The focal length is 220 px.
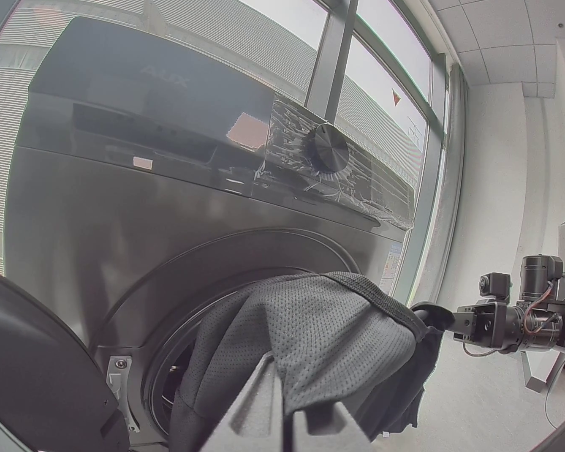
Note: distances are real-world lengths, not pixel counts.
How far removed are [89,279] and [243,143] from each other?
0.18 metres

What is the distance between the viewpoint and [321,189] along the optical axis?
25.4 centimetres

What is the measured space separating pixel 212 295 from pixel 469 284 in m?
2.48

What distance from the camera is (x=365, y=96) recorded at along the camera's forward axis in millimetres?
1224

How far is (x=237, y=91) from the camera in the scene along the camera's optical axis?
0.19 meters

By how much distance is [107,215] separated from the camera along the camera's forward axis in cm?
14.3

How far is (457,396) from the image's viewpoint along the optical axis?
782mm

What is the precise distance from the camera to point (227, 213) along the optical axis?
202 millimetres

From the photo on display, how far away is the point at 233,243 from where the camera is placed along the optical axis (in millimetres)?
215

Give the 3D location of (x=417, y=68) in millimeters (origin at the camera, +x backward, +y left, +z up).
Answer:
(-1566, -1242, 1468)

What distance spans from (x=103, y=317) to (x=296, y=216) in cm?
21.9

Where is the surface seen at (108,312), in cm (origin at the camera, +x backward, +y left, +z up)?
(-15.3, 15.5, -7.6)

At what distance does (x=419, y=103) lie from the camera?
1.59m

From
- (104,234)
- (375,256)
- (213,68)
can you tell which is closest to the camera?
(104,234)

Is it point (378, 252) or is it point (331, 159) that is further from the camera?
point (378, 252)

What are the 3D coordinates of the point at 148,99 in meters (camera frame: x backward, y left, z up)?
(-0.140, 0.103, 0.099)

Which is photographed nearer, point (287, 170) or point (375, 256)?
point (287, 170)

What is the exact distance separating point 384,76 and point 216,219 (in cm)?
176.6

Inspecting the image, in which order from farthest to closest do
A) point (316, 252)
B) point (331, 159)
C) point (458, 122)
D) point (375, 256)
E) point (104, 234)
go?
1. point (458, 122)
2. point (375, 256)
3. point (316, 252)
4. point (331, 159)
5. point (104, 234)

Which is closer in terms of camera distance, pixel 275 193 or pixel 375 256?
pixel 275 193

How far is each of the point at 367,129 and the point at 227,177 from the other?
1.35 m

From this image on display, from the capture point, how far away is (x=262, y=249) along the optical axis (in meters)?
0.24

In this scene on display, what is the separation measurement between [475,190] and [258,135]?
254.1cm
